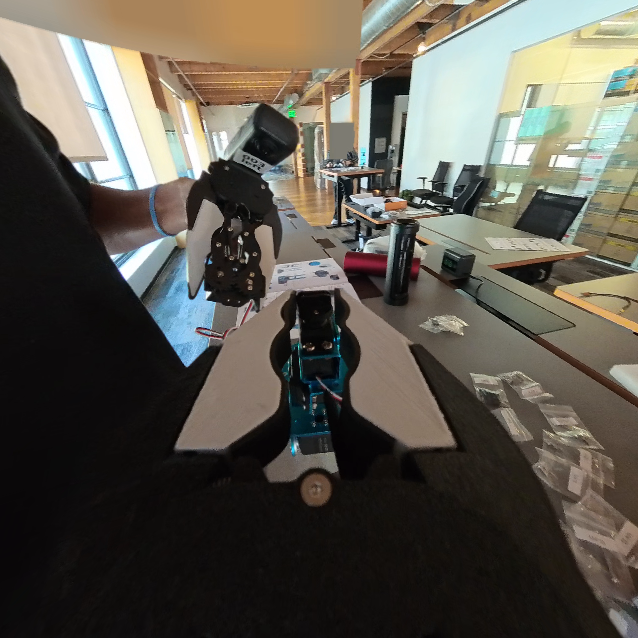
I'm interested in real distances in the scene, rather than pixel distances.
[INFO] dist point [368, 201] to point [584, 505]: 3.42m
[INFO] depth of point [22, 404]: 0.17m
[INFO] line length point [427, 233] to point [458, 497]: 2.41m
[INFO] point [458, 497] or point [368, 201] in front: Point [458, 497]
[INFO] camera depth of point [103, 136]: 3.40m
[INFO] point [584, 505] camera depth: 0.26m
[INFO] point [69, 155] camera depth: 2.29m
